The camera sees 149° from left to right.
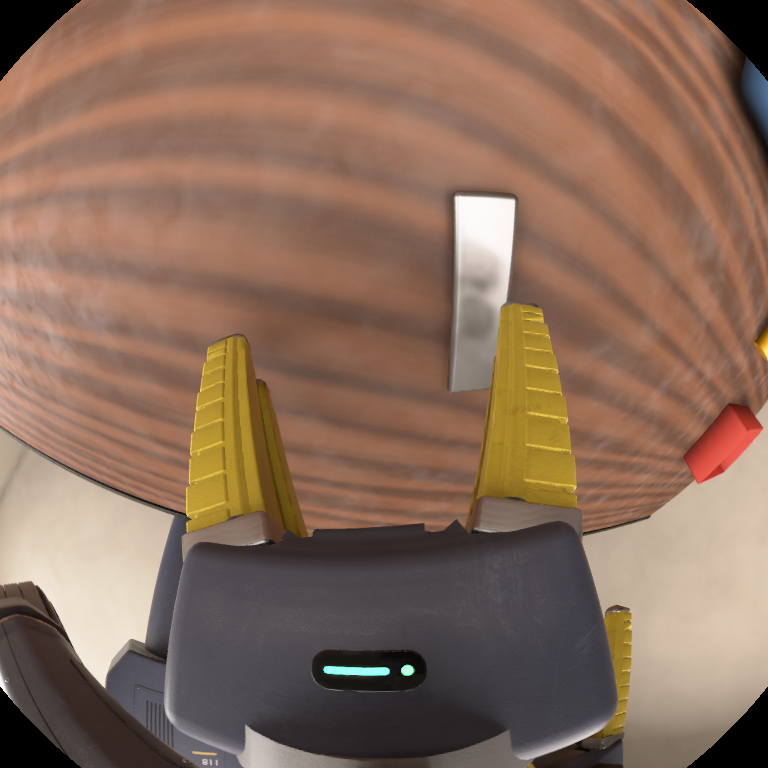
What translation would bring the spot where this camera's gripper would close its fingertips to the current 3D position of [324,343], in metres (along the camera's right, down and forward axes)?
(-0.032, -0.008, 0.030)

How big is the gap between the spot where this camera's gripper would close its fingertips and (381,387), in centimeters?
5.9

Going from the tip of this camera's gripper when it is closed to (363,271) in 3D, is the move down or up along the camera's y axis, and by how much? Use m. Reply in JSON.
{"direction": "up", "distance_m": 0.042}

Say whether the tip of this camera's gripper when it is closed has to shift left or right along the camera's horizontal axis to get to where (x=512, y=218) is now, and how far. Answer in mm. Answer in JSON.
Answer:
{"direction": "right", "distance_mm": 68}

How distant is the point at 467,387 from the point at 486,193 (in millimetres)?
123

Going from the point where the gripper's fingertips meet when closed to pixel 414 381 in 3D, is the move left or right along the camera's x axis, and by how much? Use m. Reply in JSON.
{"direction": "right", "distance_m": 0.025}

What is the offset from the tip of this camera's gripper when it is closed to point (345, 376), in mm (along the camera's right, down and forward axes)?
(-21, 12, 48)

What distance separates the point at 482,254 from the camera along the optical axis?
0.134 m

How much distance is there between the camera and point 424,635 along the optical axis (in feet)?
0.118

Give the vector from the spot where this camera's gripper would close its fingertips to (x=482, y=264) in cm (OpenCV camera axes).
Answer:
(5.5, -4.5, -0.9)

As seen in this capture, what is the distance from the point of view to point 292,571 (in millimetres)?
47

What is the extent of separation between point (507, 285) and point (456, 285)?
0.096 ft

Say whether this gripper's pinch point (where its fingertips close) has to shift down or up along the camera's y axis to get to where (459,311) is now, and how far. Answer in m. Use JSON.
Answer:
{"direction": "up", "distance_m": 0.023}

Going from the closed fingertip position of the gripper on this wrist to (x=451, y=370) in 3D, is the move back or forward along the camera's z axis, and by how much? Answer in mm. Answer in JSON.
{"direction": "forward", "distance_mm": 39}

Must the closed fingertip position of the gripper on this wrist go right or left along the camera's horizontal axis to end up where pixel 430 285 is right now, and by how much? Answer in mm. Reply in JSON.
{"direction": "right", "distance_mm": 30}

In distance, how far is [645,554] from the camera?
1.042 m

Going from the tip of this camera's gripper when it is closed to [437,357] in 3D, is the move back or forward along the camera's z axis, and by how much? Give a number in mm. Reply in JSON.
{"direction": "forward", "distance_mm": 40}

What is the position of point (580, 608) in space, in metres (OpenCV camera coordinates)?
(0.035, 0.040, 0.033)

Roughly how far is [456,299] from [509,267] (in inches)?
1.35

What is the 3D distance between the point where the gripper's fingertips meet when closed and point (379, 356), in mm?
39
